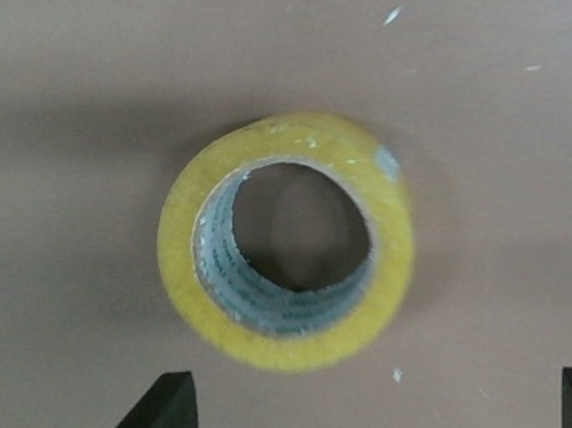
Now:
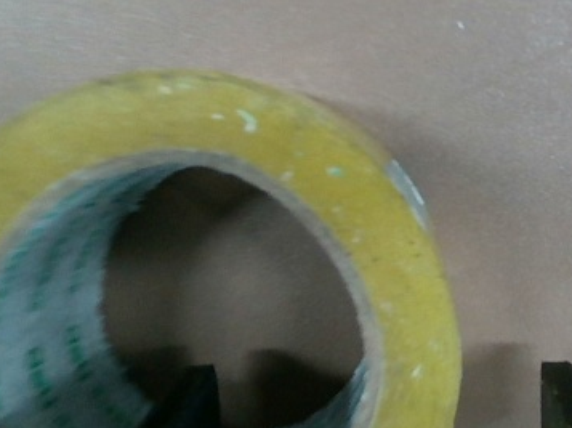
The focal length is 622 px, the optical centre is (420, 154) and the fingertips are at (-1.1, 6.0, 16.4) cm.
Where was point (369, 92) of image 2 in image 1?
[363, 108]
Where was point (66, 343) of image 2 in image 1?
[223, 247]
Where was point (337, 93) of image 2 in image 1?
[346, 110]
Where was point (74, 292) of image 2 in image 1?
[223, 222]
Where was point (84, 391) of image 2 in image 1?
[234, 270]
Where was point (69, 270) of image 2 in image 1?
[222, 211]
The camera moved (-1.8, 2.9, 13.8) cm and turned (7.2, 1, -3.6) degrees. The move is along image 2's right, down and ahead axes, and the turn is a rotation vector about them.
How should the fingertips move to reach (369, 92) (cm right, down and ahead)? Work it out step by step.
Match in image 1: (363, 108)
Lens distortion: small
With the camera's turn undone = (363, 108) rotated by (-7.2, -1, 3.6) degrees = (353, 182)
Disparity in y = 182 - 92 = 90 px
Pixels from centre = 182 - 154 = 28 px
Depth = (focal length * move down - pixels from centre * move ahead) / disparity = (622 * 2.9 - 28 * 13.8) / 90 = (1803.8 - 386.4) / 90 = 1417.4 / 90 = 15.7 cm
Right of the camera = (x - centre x) * depth / focal length = (369 - 420) * 15.7 / 622 = -1.3 cm
Down from the camera = (y - centre y) * depth / focal length = (92 - 154) * 15.7 / 622 = -1.6 cm
From the fingertips = (right, down, depth) - fingertips = (-1.3, -1.6, 15.7) - (-1.1, 6.0, 16.4) = (-0.2, -7.6, -0.7) cm
Between the fingers? no
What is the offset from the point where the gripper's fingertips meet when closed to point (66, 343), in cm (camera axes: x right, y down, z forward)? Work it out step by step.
Match in image 1: (223, 247)
Lens distortion: small
With the camera's turn undone = (223, 247) rotated by (-7.2, -1, 3.6) degrees = (198, 316)
Disparity in x = 198 - 66 = 132 px
Pixels from centre = 198 - 420 = -222 px
Depth = (focal length * move right - pixels from centre * move ahead) / disparity = (622 * (-1.8) - (-222) * 13.8) / 132 = (-1119.6 - (-3063.6)) / 132 = 1944 / 132 = 14.7 cm
Right of the camera = (x - centre x) * depth / focal length = (66 - 420) * 14.7 / 622 = -8.4 cm
Down from the camera = (y - centre y) * depth / focal length = (343 - 154) * 14.7 / 622 = 4.5 cm
From the fingertips = (right, down, depth) - fingertips = (-8.4, 4.5, 14.7) - (-1.1, 6.0, 16.4) = (-7.3, -1.5, -1.7) cm
Between the fingers? no
